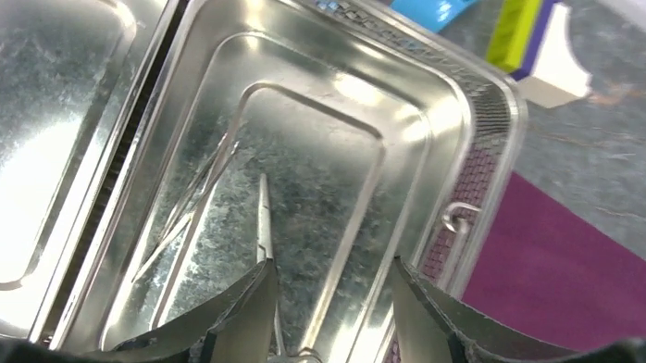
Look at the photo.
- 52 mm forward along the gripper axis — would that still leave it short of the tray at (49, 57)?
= yep
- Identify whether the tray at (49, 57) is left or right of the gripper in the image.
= left
